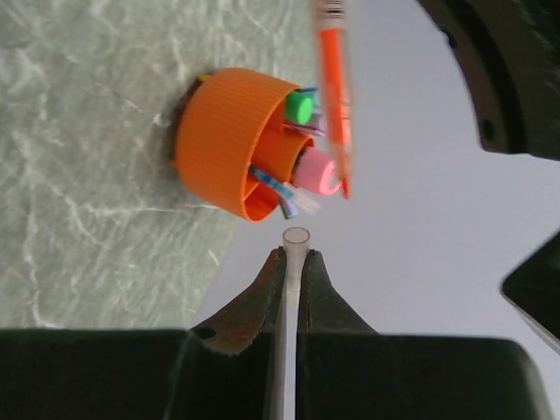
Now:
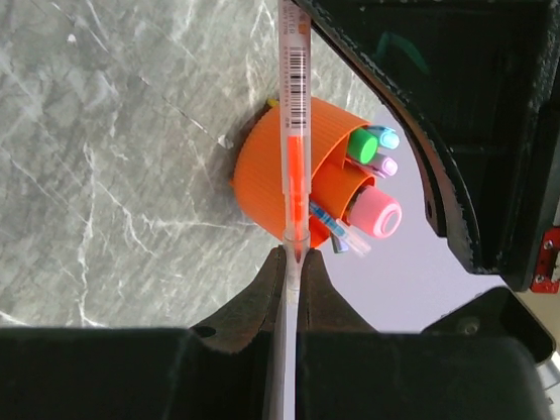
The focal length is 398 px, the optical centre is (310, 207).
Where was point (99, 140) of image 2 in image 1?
[30, 126]
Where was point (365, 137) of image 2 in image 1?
[301, 99]
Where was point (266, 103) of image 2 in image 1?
[197, 78]
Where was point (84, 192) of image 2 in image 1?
[21, 183]
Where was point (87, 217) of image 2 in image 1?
[28, 211]
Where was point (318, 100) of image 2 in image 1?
[249, 71]
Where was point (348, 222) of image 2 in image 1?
[295, 185]
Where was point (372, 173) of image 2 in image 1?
[311, 133]
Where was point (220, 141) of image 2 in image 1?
[156, 121]
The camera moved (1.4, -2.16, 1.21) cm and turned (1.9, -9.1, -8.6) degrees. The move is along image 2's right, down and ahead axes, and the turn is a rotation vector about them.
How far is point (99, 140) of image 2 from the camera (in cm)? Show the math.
In image 1: (30, 126)
Lens distortion: small
Without the rotation = (30, 126) rotated by (-1.9, 9.1, 8.6) degrees = (129, 114)
Shift in x = 129 - 99 = 30 px
Pixels from centre = 129 - 310 = -181 px
Depth = (focal length · move right - pixels from centre · move ahead) / shift = (398 · 1.4 - (-181) · 1.21) / 30 = (557.2 - (-219.01)) / 30 = 776.21 / 30 = 25.9 cm
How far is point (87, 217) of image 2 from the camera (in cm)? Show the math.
In image 1: (28, 211)
Lens distortion: small
Without the rotation = (28, 211) rotated by (-1.9, 9.1, 8.6) degrees = (115, 189)
Shift in x = 115 - 87 = 28 px
Pixels from centre = 115 - 310 = -195 px
Depth = (focal length · move right - pixels from centre · move ahead) / shift = (398 · 1.4 - (-195) · 1.21) / 28 = (557.2 - (-235.95)) / 28 = 793.15 / 28 = 28.3 cm
